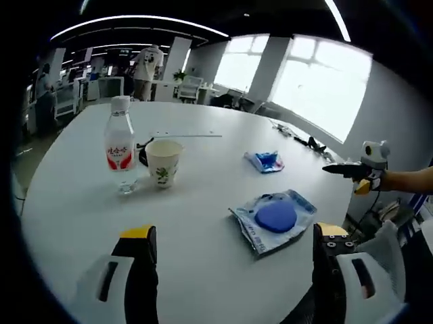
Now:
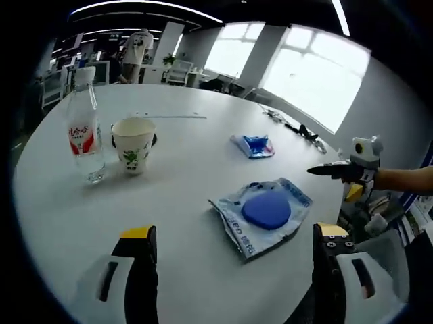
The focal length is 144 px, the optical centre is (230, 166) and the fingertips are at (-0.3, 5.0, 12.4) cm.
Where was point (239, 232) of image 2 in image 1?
[253, 234]
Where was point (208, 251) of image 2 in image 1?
[227, 249]
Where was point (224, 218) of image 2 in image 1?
[241, 222]
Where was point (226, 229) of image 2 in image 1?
[242, 231]
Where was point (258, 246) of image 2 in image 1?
[269, 245]
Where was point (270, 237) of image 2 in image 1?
[279, 238]
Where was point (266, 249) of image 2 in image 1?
[275, 248]
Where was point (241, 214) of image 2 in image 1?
[255, 220]
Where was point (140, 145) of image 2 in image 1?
[171, 164]
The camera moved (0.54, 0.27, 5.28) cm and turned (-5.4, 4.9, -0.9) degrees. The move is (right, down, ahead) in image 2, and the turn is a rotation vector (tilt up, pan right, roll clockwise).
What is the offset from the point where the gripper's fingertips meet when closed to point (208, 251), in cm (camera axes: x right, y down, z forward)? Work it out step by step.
Match in image 1: (227, 249)
Lens distortion: large, but it mostly cancels out here
With the camera's turn undone = (227, 249) rotated by (5.4, -4.9, 0.9) degrees = (214, 232)
Parallax in y = 232 - 251 = -19 px
Pixels from centre = 232 - 166 = 66 px
Depth = (focal length · move down - pixels from centre · move ahead) / parallax = (144 · 0.27 - 66 · 5.28) / (-19) = (38.88 - 348.48) / (-19) = -309.6 / (-19) = 16.3 cm
Right of the camera ≈ -3.0 cm
Down from the camera ≈ 11.2 cm
Offset = (right, down, depth) - fingertips = (-3.0, 11.2, 16.3) - (-0.3, 5.0, 12.4) = (-2.7, 6.2, 3.9) cm
Between the fingers? no
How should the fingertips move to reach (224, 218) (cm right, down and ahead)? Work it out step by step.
Match in image 1: (241, 222)
Lens distortion: too large to triangulate
Depth by eye ≈ 19.2 cm
Right of the camera ≈ -0.9 cm
Down from the camera ≈ 7.3 cm
Offset = (right, down, depth) - fingertips = (-0.9, 7.3, 19.2) - (-0.3, 5.0, 12.4) = (-0.6, 2.3, 6.8) cm
Between the fingers? no
